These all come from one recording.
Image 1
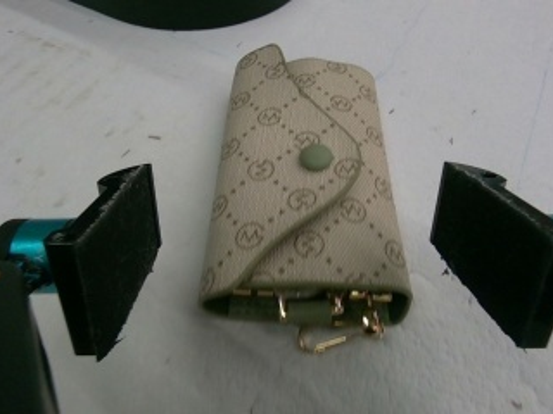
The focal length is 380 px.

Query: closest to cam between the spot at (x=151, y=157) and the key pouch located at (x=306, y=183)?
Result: key pouch located at (x=306, y=183)
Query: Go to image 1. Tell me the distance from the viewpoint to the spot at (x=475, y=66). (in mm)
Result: 193
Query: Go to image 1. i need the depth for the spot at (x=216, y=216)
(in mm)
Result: 113
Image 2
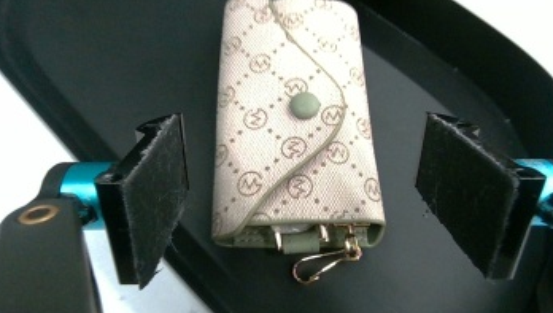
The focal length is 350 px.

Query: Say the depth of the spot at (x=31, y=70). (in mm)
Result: 161
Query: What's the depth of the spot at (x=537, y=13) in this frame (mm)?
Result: 204
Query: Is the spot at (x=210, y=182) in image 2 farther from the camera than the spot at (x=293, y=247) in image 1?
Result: Yes
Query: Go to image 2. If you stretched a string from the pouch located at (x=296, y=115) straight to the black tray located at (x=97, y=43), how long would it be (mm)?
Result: 116
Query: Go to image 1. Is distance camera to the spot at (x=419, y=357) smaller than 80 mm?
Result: No
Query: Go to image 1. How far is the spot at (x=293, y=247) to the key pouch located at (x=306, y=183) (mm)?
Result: 20
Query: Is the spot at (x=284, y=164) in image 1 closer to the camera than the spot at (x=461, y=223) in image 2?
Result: No
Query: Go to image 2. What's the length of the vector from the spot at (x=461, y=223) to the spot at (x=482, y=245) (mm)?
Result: 8
